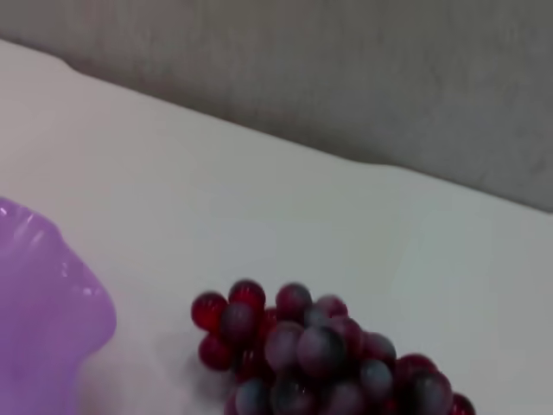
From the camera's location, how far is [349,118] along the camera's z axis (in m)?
0.54

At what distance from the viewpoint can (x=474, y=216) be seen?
0.49 m

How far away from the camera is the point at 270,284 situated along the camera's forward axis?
33.6cm

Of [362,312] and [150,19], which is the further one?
[150,19]

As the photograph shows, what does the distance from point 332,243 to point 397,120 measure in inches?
7.42

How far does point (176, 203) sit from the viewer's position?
1.306 ft

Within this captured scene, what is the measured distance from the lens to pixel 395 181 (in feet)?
1.70

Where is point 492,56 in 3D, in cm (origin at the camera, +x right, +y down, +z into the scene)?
(18.6, -13.5, 46.8)

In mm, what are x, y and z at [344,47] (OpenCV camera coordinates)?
(60, -156, 506)

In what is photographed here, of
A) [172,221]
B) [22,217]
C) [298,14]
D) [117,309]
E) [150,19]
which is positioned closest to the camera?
[22,217]

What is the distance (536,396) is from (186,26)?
1.520ft

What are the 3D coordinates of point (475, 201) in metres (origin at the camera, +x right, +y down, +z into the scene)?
(0.190, -0.007, 0.516)

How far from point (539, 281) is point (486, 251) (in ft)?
0.15

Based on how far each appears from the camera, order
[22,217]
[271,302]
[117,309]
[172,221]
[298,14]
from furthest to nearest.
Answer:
[298,14] → [172,221] → [271,302] → [117,309] → [22,217]

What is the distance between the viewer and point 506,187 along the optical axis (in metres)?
0.52

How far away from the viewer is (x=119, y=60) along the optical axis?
60.5 cm

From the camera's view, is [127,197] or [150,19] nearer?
[127,197]

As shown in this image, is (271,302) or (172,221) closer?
(271,302)

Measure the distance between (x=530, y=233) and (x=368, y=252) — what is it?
18.0cm

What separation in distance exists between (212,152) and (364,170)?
152mm

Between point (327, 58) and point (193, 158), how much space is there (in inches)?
6.62

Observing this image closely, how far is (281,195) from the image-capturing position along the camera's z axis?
1.453 feet

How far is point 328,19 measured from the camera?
500 millimetres
